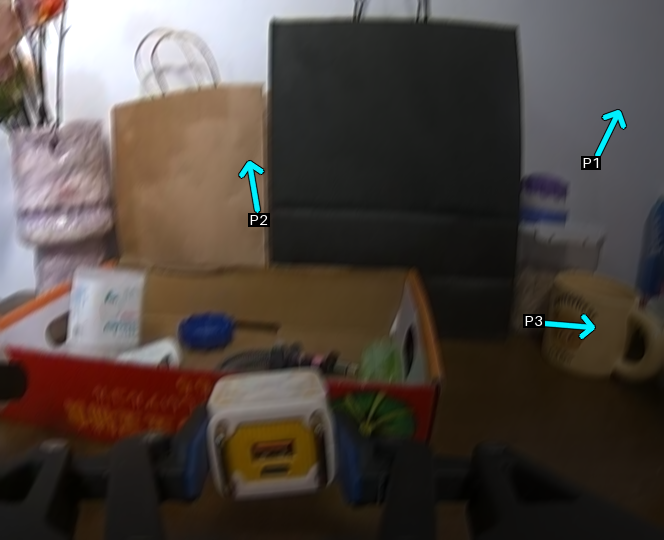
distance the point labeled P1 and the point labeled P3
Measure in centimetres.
32.9
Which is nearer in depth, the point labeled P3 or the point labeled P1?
point labeled P3
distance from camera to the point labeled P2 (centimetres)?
49.4
